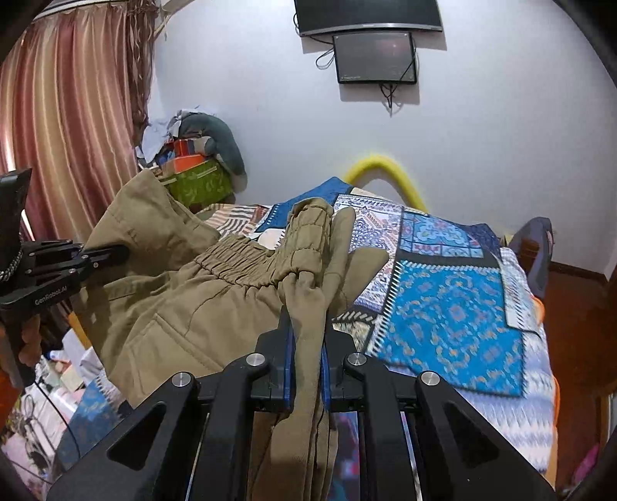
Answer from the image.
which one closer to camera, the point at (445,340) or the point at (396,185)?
the point at (445,340)
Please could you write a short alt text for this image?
Black gripper jaws holding khaki pants in a cluttered bedroom.
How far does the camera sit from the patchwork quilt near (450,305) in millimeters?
I'd estimate 332 mm.
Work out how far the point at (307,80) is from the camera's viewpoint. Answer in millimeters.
That's 1052 mm.
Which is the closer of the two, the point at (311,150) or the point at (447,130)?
The point at (447,130) is closer to the camera.
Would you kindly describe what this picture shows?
A gripper holds a pair of khaki elastic-waist pants above a bed with a blue patchwork cover, in a room with striped curtains and a dark screen on a pale wall.
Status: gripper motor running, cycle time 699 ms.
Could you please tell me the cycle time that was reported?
699 ms
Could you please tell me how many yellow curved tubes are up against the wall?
There is one yellow curved tube against the wall.
